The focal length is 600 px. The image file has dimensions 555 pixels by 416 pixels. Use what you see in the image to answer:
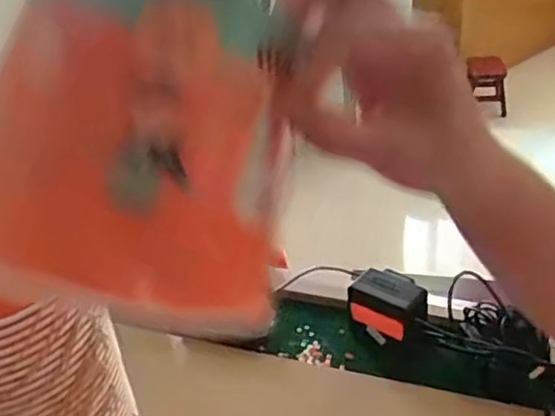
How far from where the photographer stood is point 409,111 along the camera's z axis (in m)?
0.260

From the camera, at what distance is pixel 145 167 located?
0.727 ft

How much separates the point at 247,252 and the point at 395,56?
0.344ft

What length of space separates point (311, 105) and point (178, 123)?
58 millimetres

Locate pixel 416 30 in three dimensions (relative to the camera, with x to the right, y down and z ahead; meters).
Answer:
(0.059, -0.075, 0.254)

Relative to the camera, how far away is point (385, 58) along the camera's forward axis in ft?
0.839

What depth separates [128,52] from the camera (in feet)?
0.716

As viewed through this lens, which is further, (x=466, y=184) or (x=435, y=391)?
(x=435, y=391)

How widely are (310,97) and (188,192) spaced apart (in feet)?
0.215

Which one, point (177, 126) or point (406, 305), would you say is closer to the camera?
point (177, 126)

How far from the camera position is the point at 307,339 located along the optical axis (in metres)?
0.688

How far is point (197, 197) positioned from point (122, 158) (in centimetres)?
3.2

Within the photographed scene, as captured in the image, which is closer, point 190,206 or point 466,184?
point 190,206

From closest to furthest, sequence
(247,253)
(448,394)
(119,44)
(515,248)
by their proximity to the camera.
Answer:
(119,44), (247,253), (515,248), (448,394)

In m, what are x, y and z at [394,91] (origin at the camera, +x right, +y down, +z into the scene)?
(0.051, -0.051, 0.259)

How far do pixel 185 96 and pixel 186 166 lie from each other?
0.027 meters

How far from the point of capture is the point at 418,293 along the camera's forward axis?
2.071 feet

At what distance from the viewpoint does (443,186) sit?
0.277 metres

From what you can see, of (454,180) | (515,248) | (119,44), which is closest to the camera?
(119,44)

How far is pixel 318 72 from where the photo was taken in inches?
9.91

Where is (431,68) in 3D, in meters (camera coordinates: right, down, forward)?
(0.067, -0.060, 0.259)

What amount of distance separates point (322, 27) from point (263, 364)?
447 mm

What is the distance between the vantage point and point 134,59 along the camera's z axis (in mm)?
218
